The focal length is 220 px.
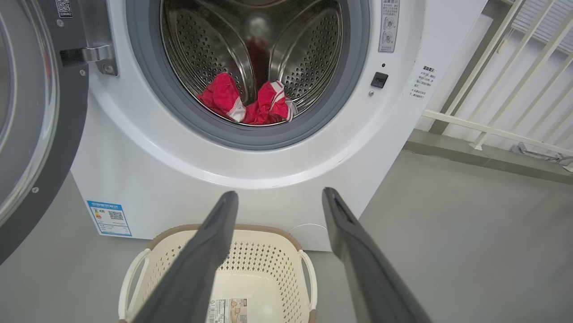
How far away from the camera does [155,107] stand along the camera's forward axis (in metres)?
0.341

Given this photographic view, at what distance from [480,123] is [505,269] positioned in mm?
960

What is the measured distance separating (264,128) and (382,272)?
376mm

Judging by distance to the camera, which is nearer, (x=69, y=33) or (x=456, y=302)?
(x=69, y=33)

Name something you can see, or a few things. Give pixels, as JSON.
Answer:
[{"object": "steel drum", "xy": [202, 50]}, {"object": "black-rimmed glass door", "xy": [67, 134]}]

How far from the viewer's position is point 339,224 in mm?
81

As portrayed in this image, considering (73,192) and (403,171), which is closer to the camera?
(73,192)

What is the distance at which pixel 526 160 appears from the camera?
1.256 meters

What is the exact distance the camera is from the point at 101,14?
0.259m

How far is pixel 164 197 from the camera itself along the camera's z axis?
421mm

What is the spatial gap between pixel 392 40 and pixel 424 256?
64.5 centimetres

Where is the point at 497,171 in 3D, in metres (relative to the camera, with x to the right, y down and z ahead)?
(1.259, 0.090, 1.244)

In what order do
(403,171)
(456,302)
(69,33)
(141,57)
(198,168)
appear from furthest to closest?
(403,171), (456,302), (198,168), (141,57), (69,33)

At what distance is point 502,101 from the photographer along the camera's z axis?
1.214 metres

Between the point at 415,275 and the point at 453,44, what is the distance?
0.580 m

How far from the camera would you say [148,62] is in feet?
0.994

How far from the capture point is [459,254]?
69.1 cm

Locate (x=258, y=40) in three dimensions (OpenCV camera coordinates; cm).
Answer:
(-7.0, -31.2, 58.9)
